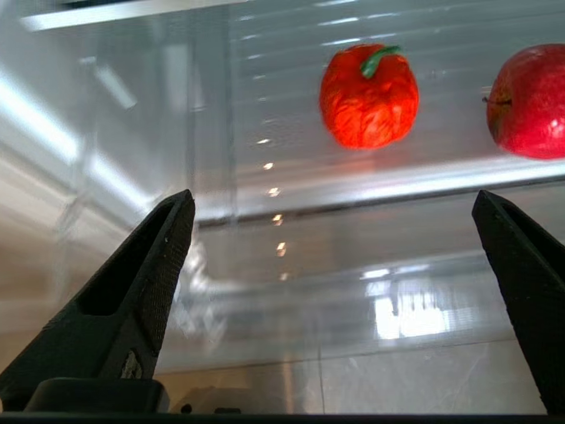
> quick q: the spot at pixel (291,179) farther from cam than the orange-red fruit at (369,97)?
Yes
> What distance separates the apple at (555,100) from the camera? Report lengths in cm. Digits only.
23.2
> Seen from the camera, which is farther off, the spot at pixel (202,249) or the spot at pixel (352,59)?
spot at pixel (202,249)
> What's the distance from my viewpoint to the spot at pixel (400,248)? Report lengths in cm. Digits only.
33.1
> camera to the spot at pixel (166,188) distance pls
Report lengths in cm. Digits only.
31.4
> Guess how far the spot at pixel (332,171) is from the lens. Report lengths in cm. Digits only.
31.1
> How far away from the viewer does the spot at pixel (502,155) sit? Report lengths in cm. Digits only.
30.6
